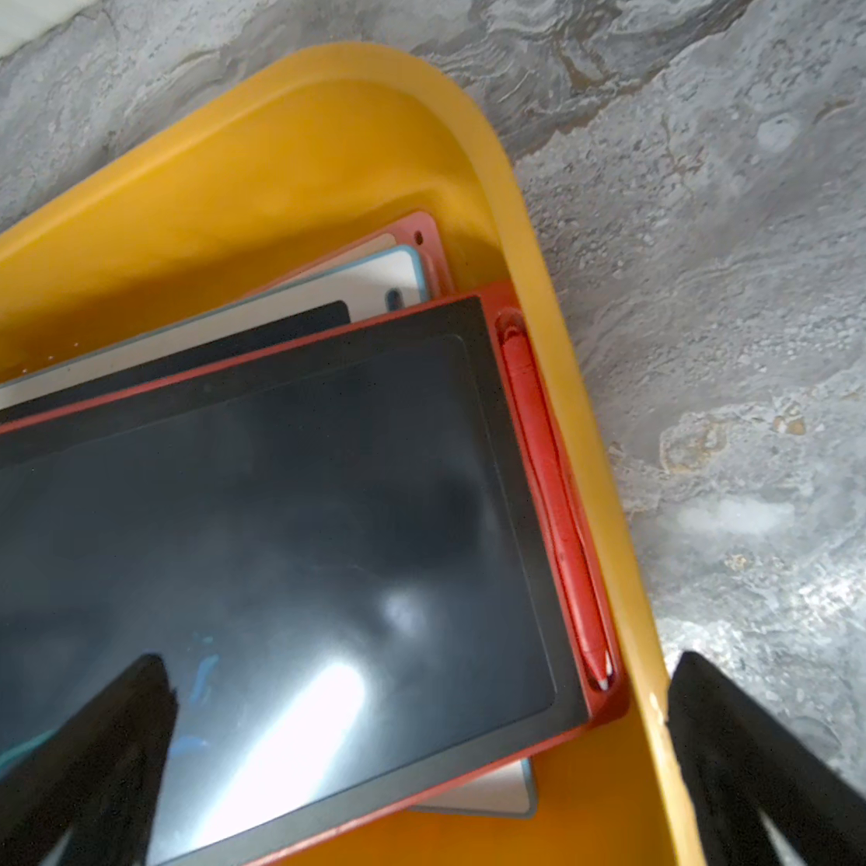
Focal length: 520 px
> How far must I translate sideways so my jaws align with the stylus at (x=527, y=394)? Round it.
right: 1 inch
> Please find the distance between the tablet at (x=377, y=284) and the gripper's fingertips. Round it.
5 inches
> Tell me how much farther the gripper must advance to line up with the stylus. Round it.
3 inches
